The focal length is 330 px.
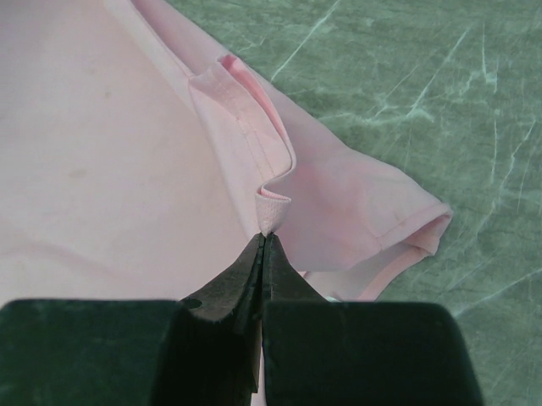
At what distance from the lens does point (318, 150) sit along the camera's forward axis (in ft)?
0.927

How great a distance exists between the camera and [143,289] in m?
0.299

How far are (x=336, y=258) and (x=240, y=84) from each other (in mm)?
144

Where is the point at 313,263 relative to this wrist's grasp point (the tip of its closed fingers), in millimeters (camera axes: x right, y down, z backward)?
(32, 28, -101)

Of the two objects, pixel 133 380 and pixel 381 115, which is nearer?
pixel 133 380

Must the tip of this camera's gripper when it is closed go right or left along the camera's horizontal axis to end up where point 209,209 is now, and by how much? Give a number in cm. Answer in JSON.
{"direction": "left", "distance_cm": 5.6}

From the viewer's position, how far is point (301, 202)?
0.859ft

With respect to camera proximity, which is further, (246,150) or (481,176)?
(481,176)

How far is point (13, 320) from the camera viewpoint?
0.109ft

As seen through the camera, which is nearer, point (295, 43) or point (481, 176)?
point (481, 176)

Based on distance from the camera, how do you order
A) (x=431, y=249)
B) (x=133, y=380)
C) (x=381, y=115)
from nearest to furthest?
(x=133, y=380), (x=431, y=249), (x=381, y=115)

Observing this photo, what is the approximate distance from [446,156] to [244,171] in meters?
0.187

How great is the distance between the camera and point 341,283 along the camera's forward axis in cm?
28.5

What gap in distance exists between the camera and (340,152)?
0.936 ft

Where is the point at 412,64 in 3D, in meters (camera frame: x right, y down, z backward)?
(0.122, -0.124, -0.300)

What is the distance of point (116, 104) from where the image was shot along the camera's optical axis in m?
0.319

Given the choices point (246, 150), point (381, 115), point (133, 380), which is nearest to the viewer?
point (133, 380)

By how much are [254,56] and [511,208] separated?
265mm

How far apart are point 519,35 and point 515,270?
0.679 ft

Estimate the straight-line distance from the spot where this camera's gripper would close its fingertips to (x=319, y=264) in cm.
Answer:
11.3

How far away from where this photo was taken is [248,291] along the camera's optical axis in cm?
8.6

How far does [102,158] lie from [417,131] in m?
0.291

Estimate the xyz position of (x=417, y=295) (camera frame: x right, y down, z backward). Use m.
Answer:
(0.118, 0.080, -0.279)

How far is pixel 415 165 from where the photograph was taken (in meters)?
0.291

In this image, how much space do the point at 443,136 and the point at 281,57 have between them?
0.163m

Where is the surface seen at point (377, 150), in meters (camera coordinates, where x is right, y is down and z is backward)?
(0.088, -0.045, -0.295)

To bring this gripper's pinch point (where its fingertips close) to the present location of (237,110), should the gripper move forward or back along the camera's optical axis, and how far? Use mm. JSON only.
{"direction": "forward", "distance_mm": 63}
